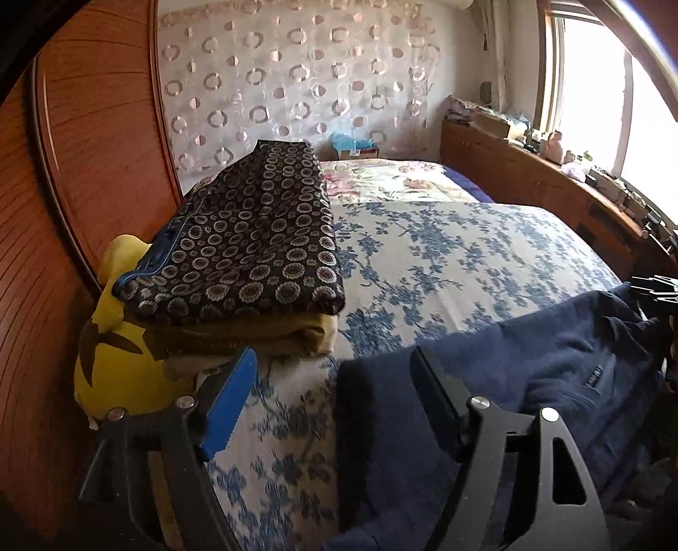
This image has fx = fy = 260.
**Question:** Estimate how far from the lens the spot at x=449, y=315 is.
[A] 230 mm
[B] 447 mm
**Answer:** [A]

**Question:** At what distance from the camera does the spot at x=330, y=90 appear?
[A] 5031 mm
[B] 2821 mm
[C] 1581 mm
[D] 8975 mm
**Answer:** [C]

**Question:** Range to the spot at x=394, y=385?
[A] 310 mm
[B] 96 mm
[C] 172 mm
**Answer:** [C]

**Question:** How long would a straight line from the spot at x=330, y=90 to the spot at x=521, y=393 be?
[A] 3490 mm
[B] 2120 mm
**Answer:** [B]

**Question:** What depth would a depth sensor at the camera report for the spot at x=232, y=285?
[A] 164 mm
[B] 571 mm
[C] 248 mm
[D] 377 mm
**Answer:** [A]

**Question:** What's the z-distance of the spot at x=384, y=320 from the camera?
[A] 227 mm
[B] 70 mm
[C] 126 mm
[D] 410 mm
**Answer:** [A]

